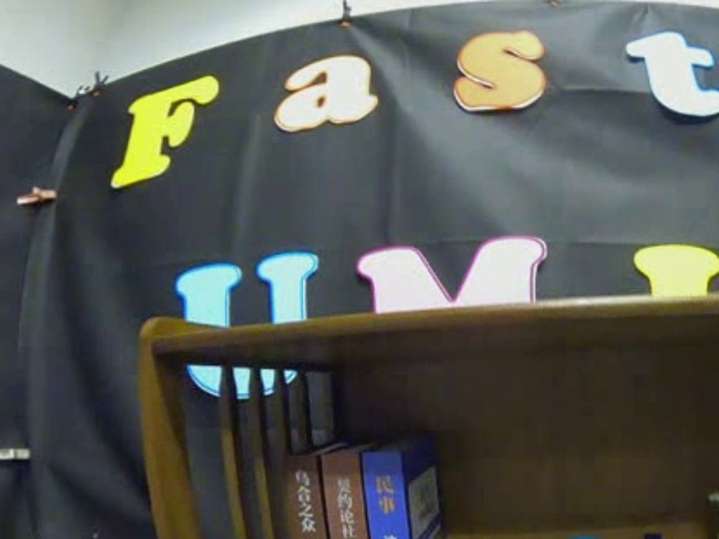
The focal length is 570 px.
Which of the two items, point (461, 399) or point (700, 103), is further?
point (700, 103)

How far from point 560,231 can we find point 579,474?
0.584m

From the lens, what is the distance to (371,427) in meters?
0.691

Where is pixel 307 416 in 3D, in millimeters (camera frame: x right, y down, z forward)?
(-61, 181, 607)

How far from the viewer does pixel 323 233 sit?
1.160 meters

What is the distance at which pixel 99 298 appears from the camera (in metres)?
1.248

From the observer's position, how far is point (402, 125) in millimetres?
1201

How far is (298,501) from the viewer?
506 mm

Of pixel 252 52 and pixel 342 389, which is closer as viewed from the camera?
pixel 342 389

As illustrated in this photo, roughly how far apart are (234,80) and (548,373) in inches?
46.85

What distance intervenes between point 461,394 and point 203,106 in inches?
44.25

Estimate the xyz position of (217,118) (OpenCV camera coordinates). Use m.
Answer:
(-0.370, -0.443, 1.352)

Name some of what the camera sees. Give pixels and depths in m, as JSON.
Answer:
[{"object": "wooden top shelf", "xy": [546, 318], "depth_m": 0.314}]

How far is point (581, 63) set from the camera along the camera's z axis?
1.166 metres

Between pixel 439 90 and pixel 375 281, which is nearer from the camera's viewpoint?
pixel 375 281

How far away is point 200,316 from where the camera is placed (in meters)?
1.175

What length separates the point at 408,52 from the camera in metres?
1.284

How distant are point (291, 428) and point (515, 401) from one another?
0.264 m
